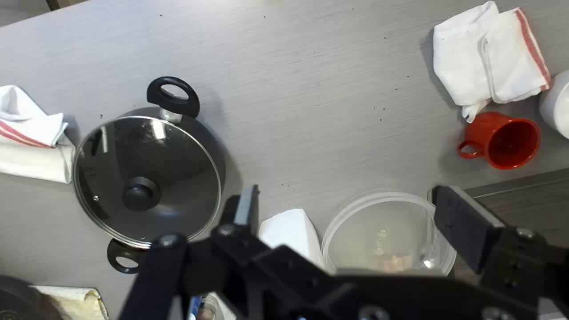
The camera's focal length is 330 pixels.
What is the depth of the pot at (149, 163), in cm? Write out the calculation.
Physical size ≈ 25.2 cm
Opposite edges: (85, 212), (212, 135)
Apparent size = √((212 − 85)² + (212 − 135)²) = 149 px
Distance = focal length × physical size / apparent size = 330 × 25.2 / 149 = 55.8 cm
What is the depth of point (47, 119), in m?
0.580
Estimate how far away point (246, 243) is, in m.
0.108
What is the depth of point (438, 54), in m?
0.548
